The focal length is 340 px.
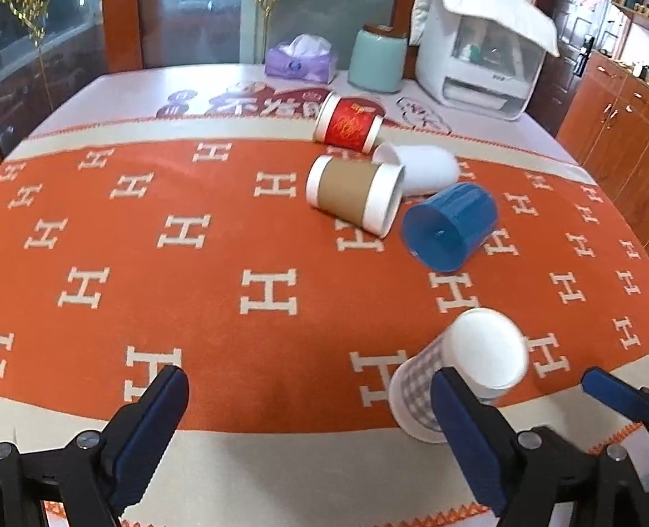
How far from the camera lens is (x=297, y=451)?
0.665 ft

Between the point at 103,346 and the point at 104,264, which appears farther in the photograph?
the point at 104,264

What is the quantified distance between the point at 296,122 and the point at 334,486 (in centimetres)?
47.8

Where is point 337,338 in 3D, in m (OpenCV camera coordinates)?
(0.010, 0.059, 0.265)

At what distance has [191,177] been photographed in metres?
0.38

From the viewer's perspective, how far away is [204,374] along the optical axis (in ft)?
0.75

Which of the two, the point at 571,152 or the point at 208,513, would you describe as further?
the point at 571,152

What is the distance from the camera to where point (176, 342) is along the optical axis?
24.1 cm

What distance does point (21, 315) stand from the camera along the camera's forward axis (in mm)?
223

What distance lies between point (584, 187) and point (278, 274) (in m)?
0.65

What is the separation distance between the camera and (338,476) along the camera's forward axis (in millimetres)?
195

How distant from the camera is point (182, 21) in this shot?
2.000 ft

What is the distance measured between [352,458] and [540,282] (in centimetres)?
29.1

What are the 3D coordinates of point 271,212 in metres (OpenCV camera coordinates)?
(-0.055, -0.053, 0.350)

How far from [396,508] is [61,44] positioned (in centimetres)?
200.7

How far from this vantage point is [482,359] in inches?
6.80

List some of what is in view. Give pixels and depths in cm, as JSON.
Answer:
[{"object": "tissue box", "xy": [301, 59], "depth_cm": 59.9}, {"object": "white appliance", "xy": [481, 62], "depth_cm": 57.0}, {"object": "teal canister", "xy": [379, 59], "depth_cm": 58.1}]
